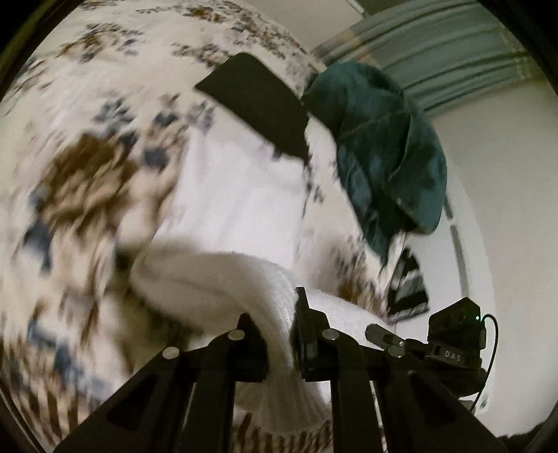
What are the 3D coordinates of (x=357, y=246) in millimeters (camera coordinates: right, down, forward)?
(225, 29, 591)

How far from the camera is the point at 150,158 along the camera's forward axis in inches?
9.51

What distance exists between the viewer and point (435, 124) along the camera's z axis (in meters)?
1.05

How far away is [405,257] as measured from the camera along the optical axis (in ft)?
2.38

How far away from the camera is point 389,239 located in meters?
0.71

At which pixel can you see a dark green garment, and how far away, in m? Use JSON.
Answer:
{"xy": [391, 167], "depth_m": 0.670}

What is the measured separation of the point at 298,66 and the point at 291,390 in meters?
1.01

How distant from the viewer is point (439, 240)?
2.558 ft

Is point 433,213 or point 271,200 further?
point 433,213

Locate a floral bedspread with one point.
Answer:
(80,174)

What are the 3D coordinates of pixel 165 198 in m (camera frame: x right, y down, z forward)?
(-0.150, -0.050, 0.249)

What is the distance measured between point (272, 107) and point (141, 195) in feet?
1.32

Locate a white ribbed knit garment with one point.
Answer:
(256, 284)

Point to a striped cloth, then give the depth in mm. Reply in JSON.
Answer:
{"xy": [408, 286], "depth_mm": 723}

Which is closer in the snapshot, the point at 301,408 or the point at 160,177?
the point at 301,408

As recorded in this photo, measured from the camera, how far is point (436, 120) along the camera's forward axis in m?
1.05

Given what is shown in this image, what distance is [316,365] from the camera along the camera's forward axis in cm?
6.2

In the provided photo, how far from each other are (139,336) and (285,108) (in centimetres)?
59.1

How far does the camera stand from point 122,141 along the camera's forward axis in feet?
0.70

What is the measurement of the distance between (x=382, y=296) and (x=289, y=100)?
2.274 ft
